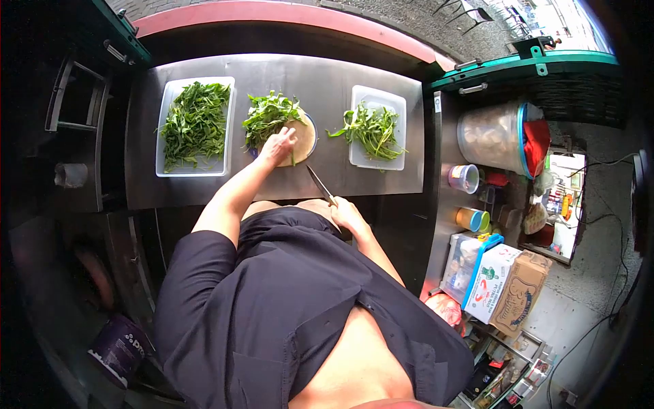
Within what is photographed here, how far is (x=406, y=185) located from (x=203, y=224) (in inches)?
43.97

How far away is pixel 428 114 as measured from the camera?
3.076 feet

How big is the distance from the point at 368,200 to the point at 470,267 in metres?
0.973

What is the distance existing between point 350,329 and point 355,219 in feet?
1.262

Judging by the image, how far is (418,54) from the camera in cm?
83.1

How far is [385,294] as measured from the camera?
11.09 inches

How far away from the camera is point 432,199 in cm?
101.5

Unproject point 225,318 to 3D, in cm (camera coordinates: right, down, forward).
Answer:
(-10.3, 11.3, 16.6)

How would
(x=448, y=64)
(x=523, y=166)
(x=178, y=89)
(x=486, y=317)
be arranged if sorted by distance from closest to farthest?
(x=178, y=89), (x=523, y=166), (x=486, y=317), (x=448, y=64)

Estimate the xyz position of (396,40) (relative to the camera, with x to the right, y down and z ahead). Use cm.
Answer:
(33.8, -81.7, 77.1)

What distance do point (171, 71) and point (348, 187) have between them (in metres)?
0.882

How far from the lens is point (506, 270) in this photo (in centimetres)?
69.1

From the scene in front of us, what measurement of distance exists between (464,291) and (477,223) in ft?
1.349

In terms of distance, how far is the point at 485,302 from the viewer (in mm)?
773

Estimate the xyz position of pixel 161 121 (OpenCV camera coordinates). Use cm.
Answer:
(-58.7, -29.0, 51.7)

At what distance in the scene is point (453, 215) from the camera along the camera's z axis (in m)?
1.047

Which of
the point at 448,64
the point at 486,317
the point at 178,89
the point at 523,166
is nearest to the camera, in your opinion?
the point at 178,89

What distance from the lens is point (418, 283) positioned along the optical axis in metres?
1.125

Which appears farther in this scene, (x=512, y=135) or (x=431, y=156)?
(x=431, y=156)

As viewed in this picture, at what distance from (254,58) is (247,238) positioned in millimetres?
649

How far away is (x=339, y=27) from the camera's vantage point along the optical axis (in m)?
0.695

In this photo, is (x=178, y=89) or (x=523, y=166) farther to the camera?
(x=523, y=166)

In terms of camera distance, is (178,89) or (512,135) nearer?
(178,89)
